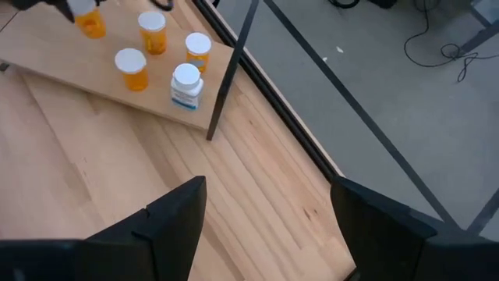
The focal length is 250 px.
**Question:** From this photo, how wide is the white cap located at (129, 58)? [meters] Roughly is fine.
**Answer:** Approximately 0.05 meters

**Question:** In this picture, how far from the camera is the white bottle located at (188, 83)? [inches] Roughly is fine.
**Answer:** Approximately 15 inches

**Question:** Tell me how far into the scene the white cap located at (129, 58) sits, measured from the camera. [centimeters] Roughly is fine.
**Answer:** Approximately 40 centimeters

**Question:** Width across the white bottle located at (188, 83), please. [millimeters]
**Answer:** Approximately 50 millimeters

